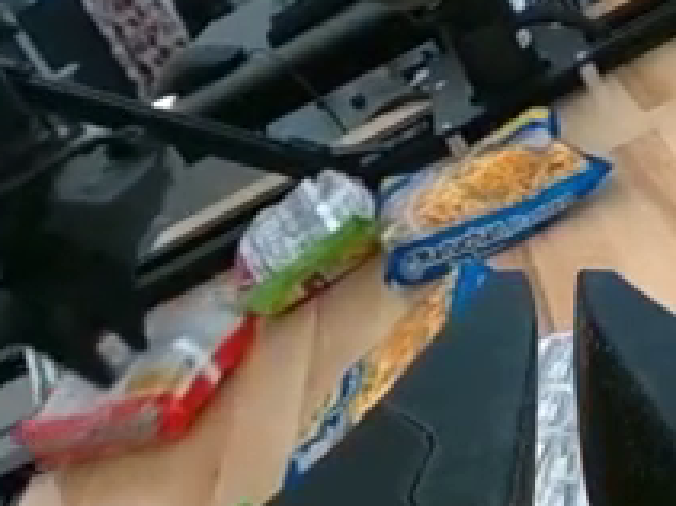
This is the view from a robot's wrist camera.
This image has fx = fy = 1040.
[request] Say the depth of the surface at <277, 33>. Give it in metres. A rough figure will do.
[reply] 1.08 m.
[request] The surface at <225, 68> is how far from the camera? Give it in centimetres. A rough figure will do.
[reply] 110 cm.
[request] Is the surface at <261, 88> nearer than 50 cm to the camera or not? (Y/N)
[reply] N.
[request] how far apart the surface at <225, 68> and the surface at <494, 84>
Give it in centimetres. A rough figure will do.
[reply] 44 cm.
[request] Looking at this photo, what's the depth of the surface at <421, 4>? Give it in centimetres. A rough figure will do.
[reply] 71 cm.
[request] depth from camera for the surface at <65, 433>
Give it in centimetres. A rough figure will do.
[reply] 63 cm.
